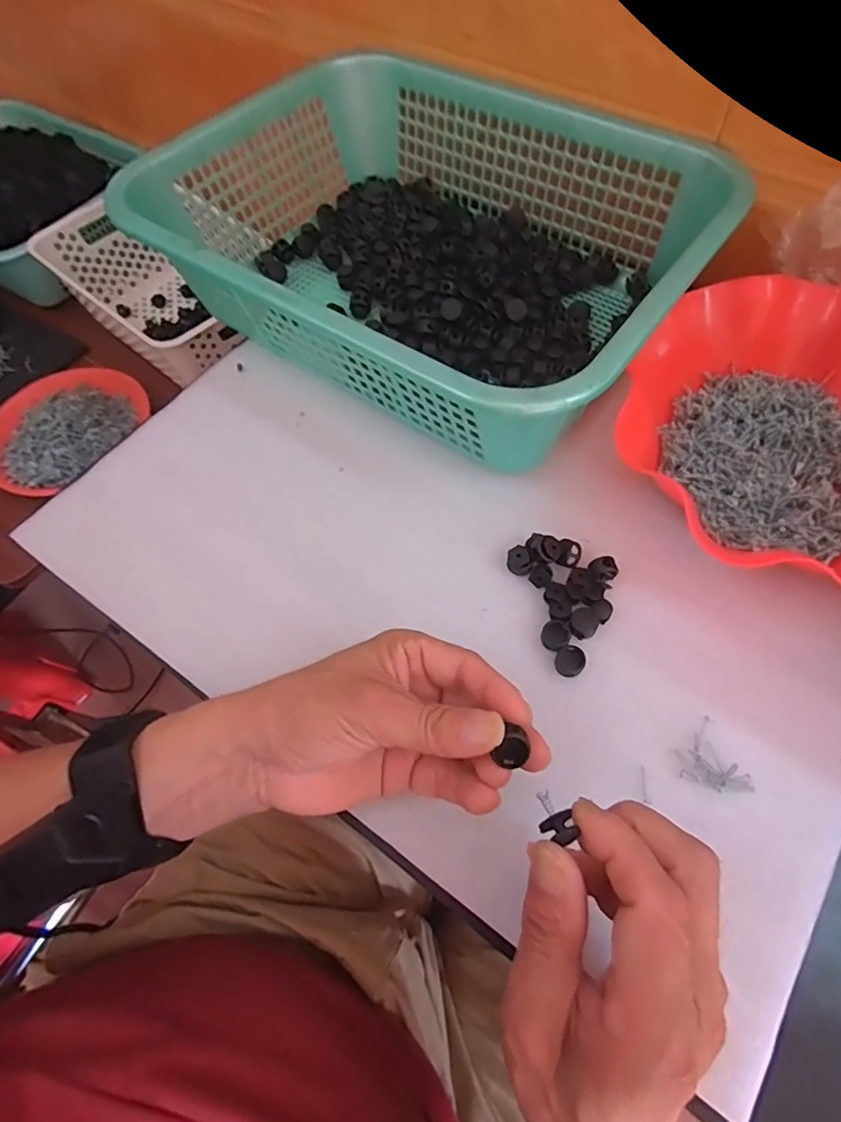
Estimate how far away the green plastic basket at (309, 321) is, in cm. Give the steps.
Edge pixels: (146, 154), (602, 395)
True span ≈ 38.6 cm
Span in the image = √((602 − 146)² + (395 − 154)²) = 516 px
Focal length ≈ 540 px
Distance = focal length × true span ÷ span in the image = 540 × 38.6 ÷ 516 = 40.4 cm
